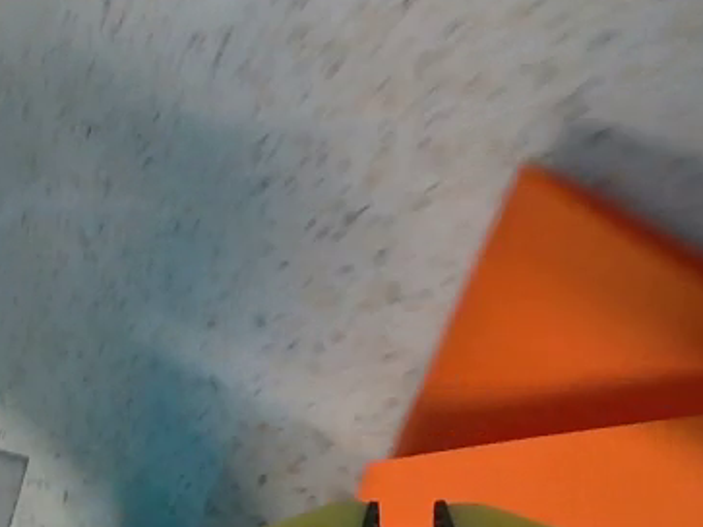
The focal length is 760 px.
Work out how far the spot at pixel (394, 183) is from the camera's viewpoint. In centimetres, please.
approximately 16.6 centimeters
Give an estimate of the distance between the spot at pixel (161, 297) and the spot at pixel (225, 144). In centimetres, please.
approximately 5.2 centimeters
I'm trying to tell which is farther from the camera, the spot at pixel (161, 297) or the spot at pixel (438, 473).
the spot at pixel (161, 297)
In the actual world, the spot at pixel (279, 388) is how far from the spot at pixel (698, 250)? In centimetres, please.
approximately 10.9 centimeters
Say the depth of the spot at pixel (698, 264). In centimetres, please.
approximately 12.6 centimeters
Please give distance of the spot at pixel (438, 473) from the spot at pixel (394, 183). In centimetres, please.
approximately 6.4 centimeters
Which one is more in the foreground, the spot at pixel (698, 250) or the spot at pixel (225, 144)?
the spot at pixel (698, 250)
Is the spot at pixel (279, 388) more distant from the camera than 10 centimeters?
yes
